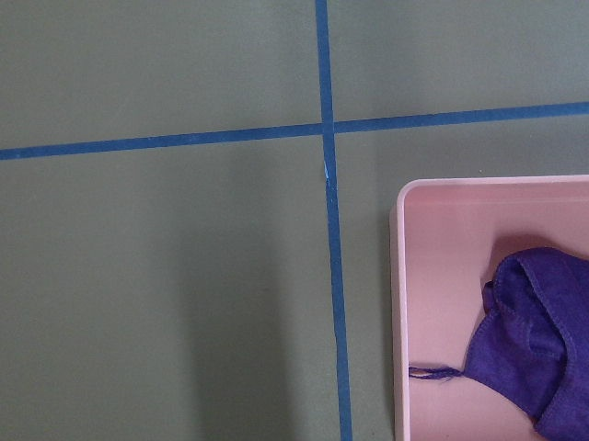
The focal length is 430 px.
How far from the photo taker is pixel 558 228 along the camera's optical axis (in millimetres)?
356

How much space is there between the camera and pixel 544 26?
0.360 meters

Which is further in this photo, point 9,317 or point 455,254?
point 9,317

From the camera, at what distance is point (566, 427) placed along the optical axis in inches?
12.85

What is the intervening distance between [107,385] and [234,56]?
0.323 m

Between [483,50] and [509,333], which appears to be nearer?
[509,333]

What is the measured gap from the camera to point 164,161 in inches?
15.28

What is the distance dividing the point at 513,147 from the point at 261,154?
21.6 centimetres

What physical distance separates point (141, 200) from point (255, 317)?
149 mm

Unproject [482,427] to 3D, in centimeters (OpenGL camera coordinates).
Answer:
(15.8, -17.7, -35.9)

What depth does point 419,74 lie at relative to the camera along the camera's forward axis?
36.9cm

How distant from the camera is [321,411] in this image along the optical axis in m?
0.374

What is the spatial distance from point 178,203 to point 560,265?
320 millimetres

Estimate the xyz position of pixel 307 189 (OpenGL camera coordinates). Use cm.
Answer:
(1.1, 2.6, -37.7)

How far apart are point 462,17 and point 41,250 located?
433 mm

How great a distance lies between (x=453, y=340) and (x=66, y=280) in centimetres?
35.2

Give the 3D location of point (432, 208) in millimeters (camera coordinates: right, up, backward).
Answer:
(117, 9, -364)

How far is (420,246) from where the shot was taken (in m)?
0.365

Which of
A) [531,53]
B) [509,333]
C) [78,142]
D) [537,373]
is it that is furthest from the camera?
[78,142]

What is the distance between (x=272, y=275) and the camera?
1.244ft

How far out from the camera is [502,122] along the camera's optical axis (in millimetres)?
363

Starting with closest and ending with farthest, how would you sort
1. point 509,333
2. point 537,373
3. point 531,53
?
point 509,333 → point 537,373 → point 531,53
